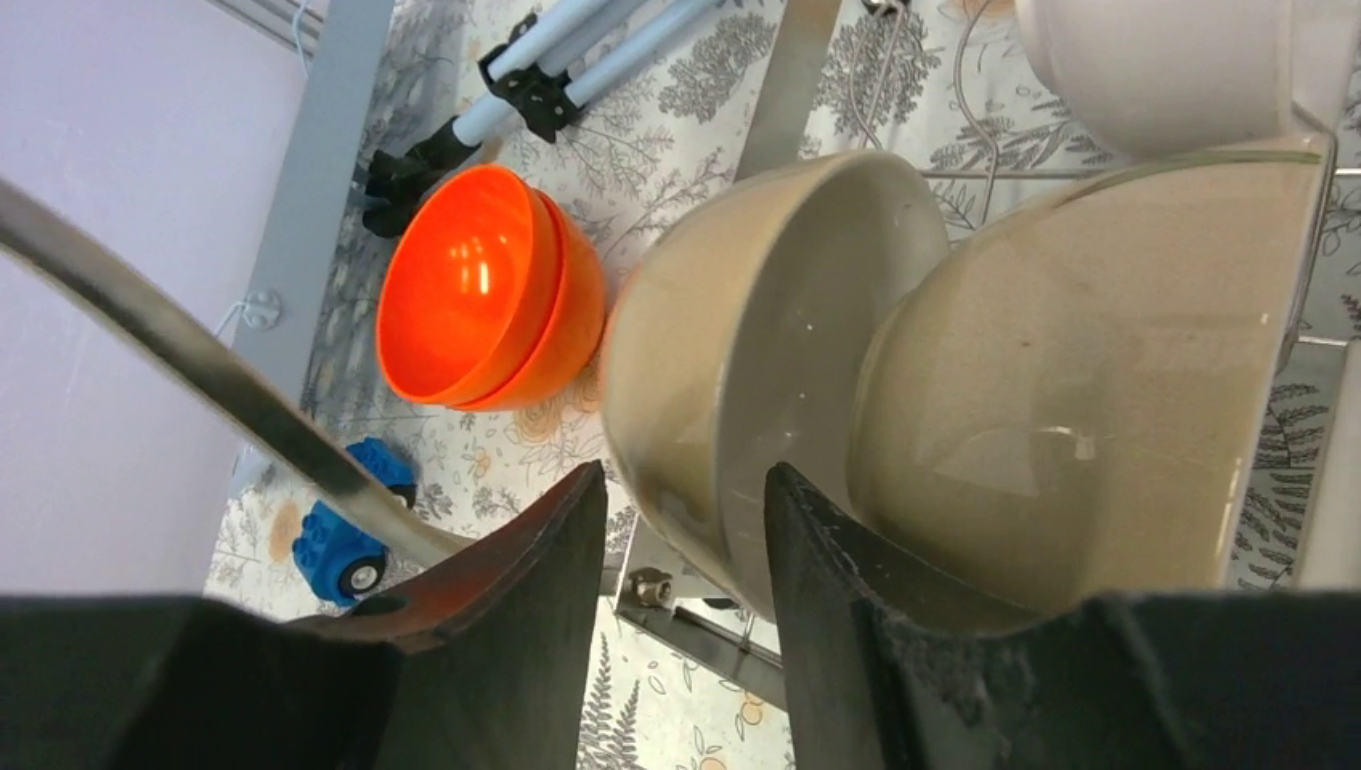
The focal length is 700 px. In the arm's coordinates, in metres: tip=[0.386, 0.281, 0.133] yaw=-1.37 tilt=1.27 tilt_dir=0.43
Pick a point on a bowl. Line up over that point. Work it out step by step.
Bowl: pixel (724, 356)
Going straight down, the gripper lands at: (683, 478)
Offset right in the image ~ 0.024 m
Offset up in the image ~ 0.017 m
Image right, in the arm's axes = (cos(yaw), sin(yaw)) = (cos(-1.37), sin(-1.37)) = (0.199, -0.980)
Image up, in the arm's axes = (-sin(yaw), cos(yaw)) = (0.980, 0.199)
Move = offset right * image right + offset up * image up = 0.024 * (0.199, -0.980) + 0.017 * (0.980, 0.199) = (0.021, -0.020) m
Goal = tip + move = (0.386, 0.281) + (0.021, -0.020) = (0.407, 0.261) m
Length of the move = sqrt(0.021**2 + (-0.020)**2) = 0.029 m
Lined up before the move (within 0.02 m)? 0.029 >= 0.02, so no
